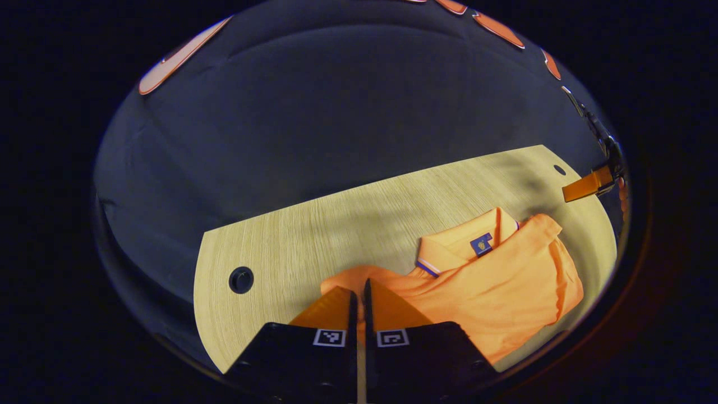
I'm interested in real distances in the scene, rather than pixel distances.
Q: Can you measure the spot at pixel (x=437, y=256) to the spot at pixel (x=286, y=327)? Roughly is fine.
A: 199 millimetres
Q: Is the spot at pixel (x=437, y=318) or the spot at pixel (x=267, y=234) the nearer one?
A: the spot at pixel (x=437, y=318)
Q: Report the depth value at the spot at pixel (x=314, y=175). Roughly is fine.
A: 268 millimetres
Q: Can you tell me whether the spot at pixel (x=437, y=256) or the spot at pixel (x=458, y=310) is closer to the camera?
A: the spot at pixel (x=458, y=310)
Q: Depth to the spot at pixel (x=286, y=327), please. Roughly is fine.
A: 63 millimetres
